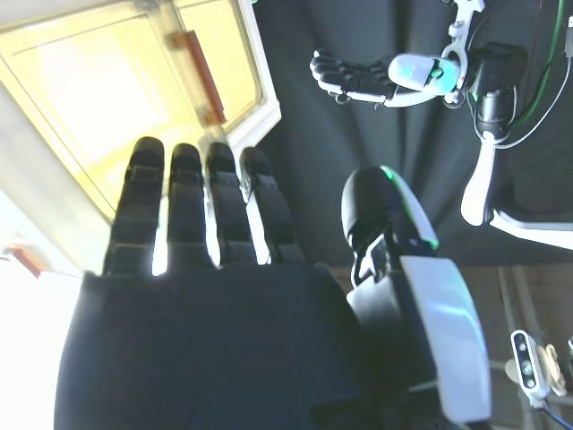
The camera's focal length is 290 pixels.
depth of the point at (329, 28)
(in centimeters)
About 63.0 centimeters
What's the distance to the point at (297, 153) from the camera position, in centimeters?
About 82.8 centimeters
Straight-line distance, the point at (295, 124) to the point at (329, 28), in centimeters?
About 23.4 centimeters
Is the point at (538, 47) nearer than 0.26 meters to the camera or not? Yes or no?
No
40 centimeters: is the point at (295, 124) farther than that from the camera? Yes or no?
Yes
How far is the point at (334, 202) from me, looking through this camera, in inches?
About 36.4 inches
